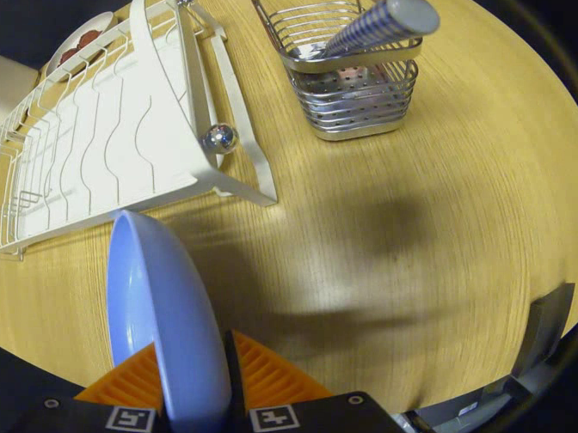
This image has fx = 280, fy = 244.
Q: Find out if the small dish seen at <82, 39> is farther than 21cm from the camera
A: Yep
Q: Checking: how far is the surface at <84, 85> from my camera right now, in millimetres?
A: Estimated at 295mm.
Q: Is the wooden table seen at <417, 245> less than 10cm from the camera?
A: Nope
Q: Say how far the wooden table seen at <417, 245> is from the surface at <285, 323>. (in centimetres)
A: They're about 11.6cm apart.
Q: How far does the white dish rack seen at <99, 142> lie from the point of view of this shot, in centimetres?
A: Roughly 26.4cm from the viewpoint.
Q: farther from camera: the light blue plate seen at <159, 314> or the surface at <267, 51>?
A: The surface at <267, 51> sits farther back.
